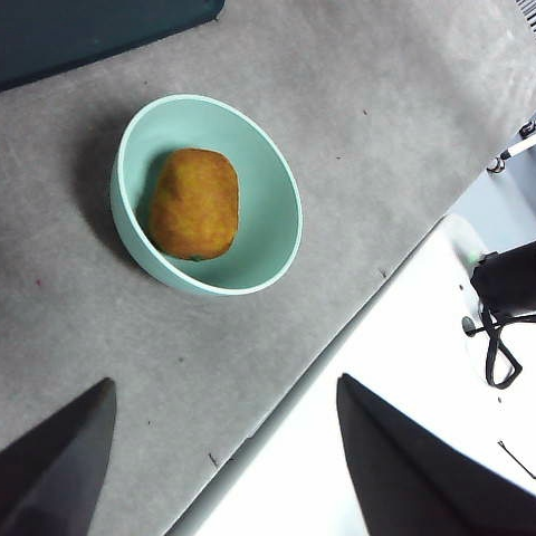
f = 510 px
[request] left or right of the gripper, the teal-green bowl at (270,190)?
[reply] right
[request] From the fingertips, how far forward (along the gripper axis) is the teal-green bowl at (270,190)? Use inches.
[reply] roughly 8.9 inches
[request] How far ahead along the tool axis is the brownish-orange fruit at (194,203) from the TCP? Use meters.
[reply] roughly 0.180 meters
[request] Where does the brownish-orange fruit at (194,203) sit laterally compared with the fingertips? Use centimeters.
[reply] left by 2.0 centimeters
